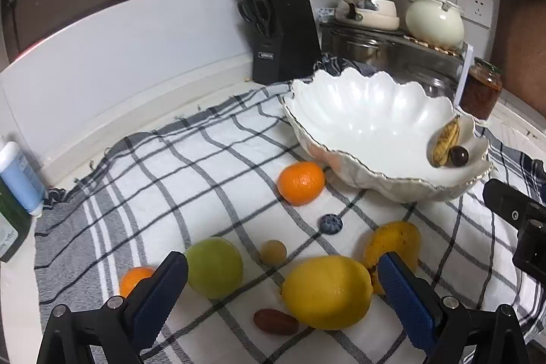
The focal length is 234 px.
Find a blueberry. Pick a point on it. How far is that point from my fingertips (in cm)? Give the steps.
Where the fingertips would meet: pixel (282, 247), depth ≈ 13.1 cm
Blueberry: pixel (331, 223), depth ≈ 21.3 cm
Ahead = object depth − fingertip depth = 21.3 − 13.1 = 8.2 cm
Right of the fingertips ≈ 4.6 cm
Down from the fingertips ≈ 0.0 cm
Total distance = √(ahead² + right² + down²) = √(8.2² + 4.6² + 0.0²) = 9.4 cm
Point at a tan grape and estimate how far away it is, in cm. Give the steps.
Pixel: (273, 252)
Edges: (259, 253), (287, 253)
Apparent size = 287 − 259 = 28 px
Physical size ≈ 2.3 cm
Depth = focal length × physical size / apparent size = 234 × 2.3 / 28 = 19.2 cm
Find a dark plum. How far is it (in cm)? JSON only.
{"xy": [459, 155], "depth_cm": 24.2}
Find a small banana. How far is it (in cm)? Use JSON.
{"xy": [446, 142], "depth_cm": 26.2}
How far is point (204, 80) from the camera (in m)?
0.438
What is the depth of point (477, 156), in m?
0.222
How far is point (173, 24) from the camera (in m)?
0.330
